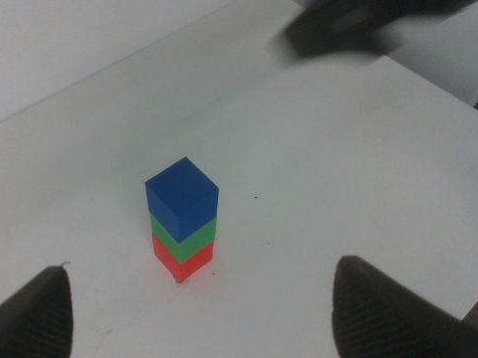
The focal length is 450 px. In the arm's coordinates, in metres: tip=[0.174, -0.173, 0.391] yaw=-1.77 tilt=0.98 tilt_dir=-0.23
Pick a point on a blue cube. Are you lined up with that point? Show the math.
Blue cube: pixel (182, 193)
Spot straight below the gripper: below the picture
Error right in the picture ≈ -0.001 m
Error up in the picture ≈ 0.188 m
Picture right, in the arm's axes = (cos(yaw), sin(yaw)) = (cos(-1.77), sin(-1.77)) = (-0.198, -0.980)
Picture up, in the arm's axes = (-sin(yaw), cos(yaw)) = (0.980, -0.198)
Move = error right · picture right + error up · picture up = -0.001 · (-0.198, -0.980) + 0.188 · (0.980, -0.198) = (0.184, -0.036) m
Goal = tip + move = (0.174, -0.173) + (0.184, -0.036) = (0.358, -0.209) m
Length of the move = √(0.184² + (-0.036)²) = 0.187 m
Lined up (within 0.02 m)? 0.187 ≥ 0.02, so no
